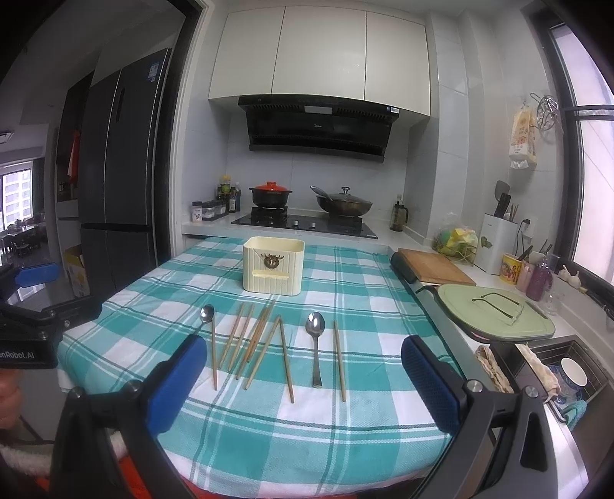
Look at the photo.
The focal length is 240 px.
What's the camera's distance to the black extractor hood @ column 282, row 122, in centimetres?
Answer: I'd estimate 121.5cm.
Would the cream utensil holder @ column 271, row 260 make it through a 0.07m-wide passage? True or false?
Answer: false
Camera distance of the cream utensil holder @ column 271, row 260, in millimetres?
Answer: The camera is 590mm from the cream utensil holder @ column 271, row 260.
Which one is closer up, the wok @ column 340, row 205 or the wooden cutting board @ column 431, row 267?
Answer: It looks like the wooden cutting board is nearer.
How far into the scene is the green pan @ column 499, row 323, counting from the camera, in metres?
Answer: 0.389m.
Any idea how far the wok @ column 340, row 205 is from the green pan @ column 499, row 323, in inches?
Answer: My estimate is 36.4in.
